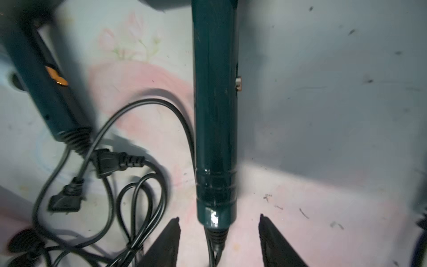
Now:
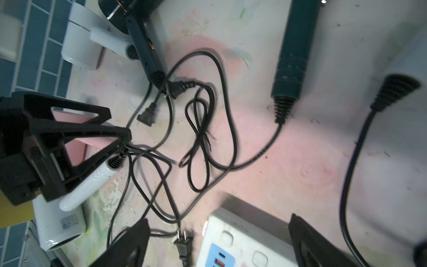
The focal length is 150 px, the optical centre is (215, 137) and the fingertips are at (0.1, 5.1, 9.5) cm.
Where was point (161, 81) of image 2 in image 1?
[86, 143]
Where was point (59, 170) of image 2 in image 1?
out of view
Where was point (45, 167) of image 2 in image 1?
out of view
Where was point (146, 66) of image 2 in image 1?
[48, 120]
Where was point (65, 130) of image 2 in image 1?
out of view
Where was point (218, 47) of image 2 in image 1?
[180, 88]
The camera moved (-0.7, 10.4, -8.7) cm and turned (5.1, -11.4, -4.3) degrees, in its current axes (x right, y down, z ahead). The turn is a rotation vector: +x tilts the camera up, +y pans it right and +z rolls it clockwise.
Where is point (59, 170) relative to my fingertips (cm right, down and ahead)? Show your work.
In image 1: out of view, so can't triangulate
Depth by eye ≈ 13.2 cm
Right of the camera ≈ -13.8 cm
Down from the camera ≈ 2.7 cm
From the fingertips = (right, down, depth) - fingertips = (-13.8, 2.7, 13.2) - (0.1, 5.1, 9.5) = (-13.9, -2.4, 3.7) cm
Between the fingers? no
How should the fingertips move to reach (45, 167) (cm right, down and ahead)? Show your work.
In image 1: out of view, so can't triangulate
Depth by eye ≈ 12.2 cm
Right of the camera ≈ -13.8 cm
Down from the camera ≈ 2.2 cm
From the fingertips = (right, down, depth) - fingertips = (-13.8, 2.2, 12.2) - (0.1, 5.1, 9.5) = (-13.9, -2.9, 2.7) cm
Between the fingers? no
